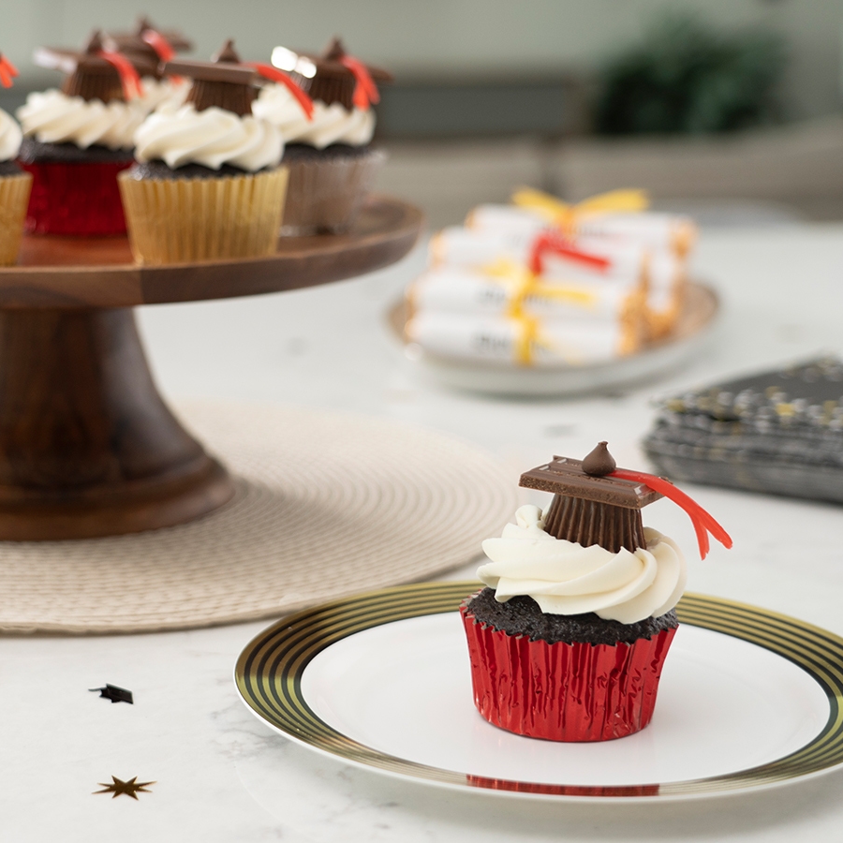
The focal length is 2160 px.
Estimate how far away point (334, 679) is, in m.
0.682
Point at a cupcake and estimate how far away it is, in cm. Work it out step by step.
Position in the image: (578, 605)
Edges: (536, 737), (620, 470)
Apparent size = √((620 − 536)² + (737 − 470)²) = 280 px
Actual size ≈ 8.4 cm
Distance from the camera = focal length × actual size ÷ apparent size = 2160 × 8.4 ÷ 280 = 64.8 cm
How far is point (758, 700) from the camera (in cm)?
67.5
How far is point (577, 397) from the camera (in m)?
1.098
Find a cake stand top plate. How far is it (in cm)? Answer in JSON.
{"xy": [36, 269], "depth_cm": 75.5}
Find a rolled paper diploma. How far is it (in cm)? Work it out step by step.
Position in the image: (520, 338)
Edges: (406, 332), (636, 347)
Apparent size = √((636 − 406)² + (347 − 332)²) = 230 px
Actual size ≈ 11.6 cm
Distance from the camera = focal length × actual size ÷ apparent size = 2160 × 11.6 ÷ 230 = 108.9 cm
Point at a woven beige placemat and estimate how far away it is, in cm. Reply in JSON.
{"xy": [136, 581], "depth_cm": 80.5}
